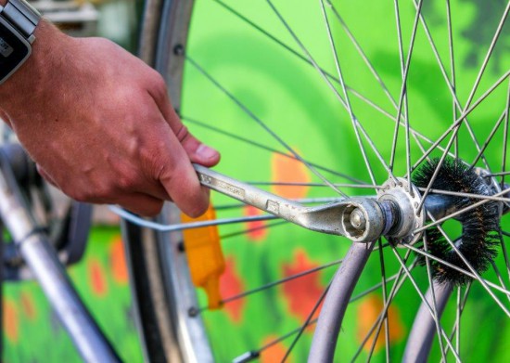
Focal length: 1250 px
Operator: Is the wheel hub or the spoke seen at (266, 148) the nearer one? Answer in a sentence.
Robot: Looking at the wheel hub and the spoke seen at (266, 148), the camera sits closer to the wheel hub.
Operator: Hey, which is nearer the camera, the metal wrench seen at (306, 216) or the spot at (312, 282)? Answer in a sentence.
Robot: In this photo, of the metal wrench seen at (306, 216) and the spot at (312, 282), the one closer to the camera is the metal wrench seen at (306, 216).
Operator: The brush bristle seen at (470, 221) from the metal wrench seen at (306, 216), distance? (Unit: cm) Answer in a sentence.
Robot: The distance from the brush bristle seen at (470, 221) to the metal wrench seen at (306, 216) is 9.4cm.
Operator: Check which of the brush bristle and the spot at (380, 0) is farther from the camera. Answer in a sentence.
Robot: In this photo, of the brush bristle and the spot at (380, 0), the more distant one is the spot at (380, 0).
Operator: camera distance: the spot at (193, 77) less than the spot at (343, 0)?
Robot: No
